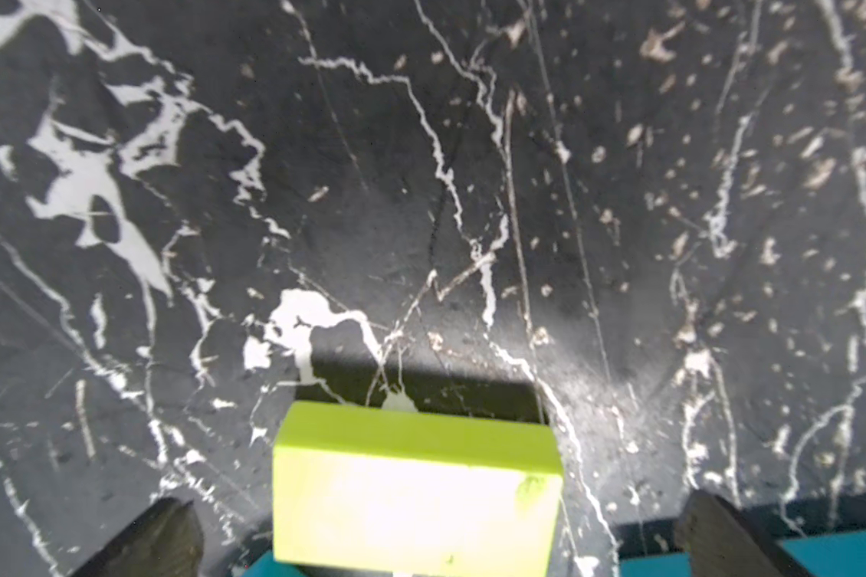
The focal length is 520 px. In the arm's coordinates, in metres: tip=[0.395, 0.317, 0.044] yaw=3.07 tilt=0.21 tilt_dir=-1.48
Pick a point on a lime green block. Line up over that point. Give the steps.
Lime green block: pixel (421, 493)
Where the gripper would land: (448, 473)
Error right in the image: about -0.006 m
Error up in the image: about -0.005 m
Image right, in the arm's axes = (cos(yaw), sin(yaw)) = (cos(3.07), sin(3.07)) = (-0.997, 0.072)
Image up, in the arm's axes = (-sin(yaw), cos(yaw)) = (-0.072, -0.997)
Move = error right * image right + error up * image up = -0.006 * (-0.997, 0.072) + (-0.005) * (-0.072, -0.997) = (0.006, 0.005) m
New position = tip + move = (0.395, 0.317) + (0.006, 0.005) = (0.401, 0.322) m
Length of the move = sqrt(0.006^2 + 0.005^2) = 0.008 m
Lined up before the move (within 0.02 m)? 0.008 < 0.02, so yes
